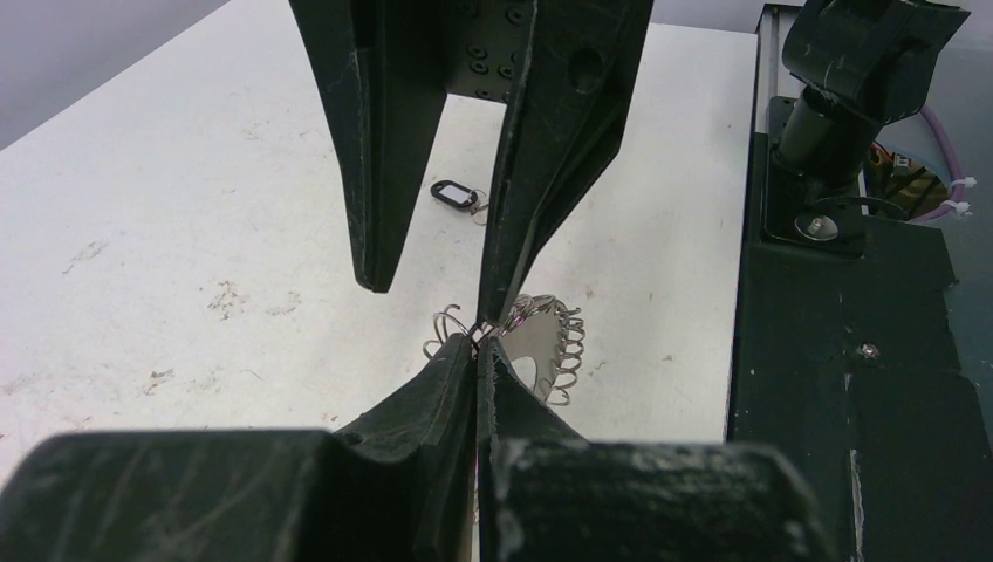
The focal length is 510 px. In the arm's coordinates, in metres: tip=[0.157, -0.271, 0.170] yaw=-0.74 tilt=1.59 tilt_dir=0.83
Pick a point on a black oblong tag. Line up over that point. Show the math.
Black oblong tag: pixel (454, 194)
Where the gripper would land: (495, 512)
Error right in the picture ≈ -0.036 m
Error up in the picture ≈ 0.254 m
Picture right, in the arm's axes = (cos(yaw), sin(yaw)) = (cos(-0.74), sin(-0.74)) = (0.738, -0.674)
Picture up, in the arm's axes = (-sin(yaw), cos(yaw)) = (0.674, 0.738)
Move = error right × picture right + error up × picture up = -0.036 × (0.738, -0.674) + 0.254 × (0.674, 0.738) = (0.145, 0.212) m
Target = tip + move = (0.157, -0.271) + (0.145, 0.212) = (0.302, -0.059) m
Distance to move = √(0.145² + 0.212²) = 0.257 m
Lined up before the move (within 0.02 m)? 0.257 ≥ 0.02, so no
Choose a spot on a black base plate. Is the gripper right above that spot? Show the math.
Black base plate: pixel (843, 388)
Where the gripper would land: (495, 512)
Error right in the picture ≈ 0.211 m
Error up in the picture ≈ 0.070 m
Picture right, in the arm's axes = (cos(yaw), sin(yaw)) = (cos(-0.74), sin(-0.74)) = (0.738, -0.674)
Picture up, in the arm's axes = (-sin(yaw), cos(yaw)) = (0.674, 0.738)
Move = error right × picture right + error up × picture up = 0.211 × (0.738, -0.674) + 0.070 × (0.674, 0.738) = (0.203, -0.091) m
Target = tip + move = (0.157, -0.271) + (0.203, -0.091) = (0.360, -0.362) m
Distance to move = √(0.203² + (-0.091)²) = 0.222 m
Lined up (within 0.02 m)? 0.222 ≥ 0.02, so no
